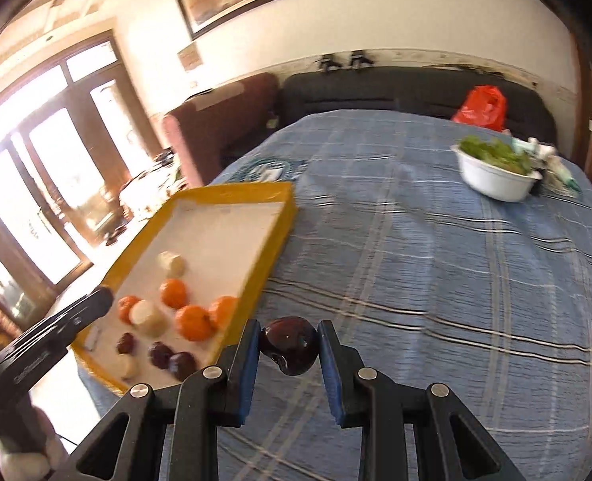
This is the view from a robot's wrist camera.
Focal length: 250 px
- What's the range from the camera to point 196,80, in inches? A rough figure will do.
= 78
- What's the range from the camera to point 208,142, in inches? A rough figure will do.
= 52
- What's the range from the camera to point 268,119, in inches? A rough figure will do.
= 63
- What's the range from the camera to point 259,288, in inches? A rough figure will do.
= 9
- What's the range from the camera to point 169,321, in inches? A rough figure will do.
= 9
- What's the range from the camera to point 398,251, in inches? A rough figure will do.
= 10
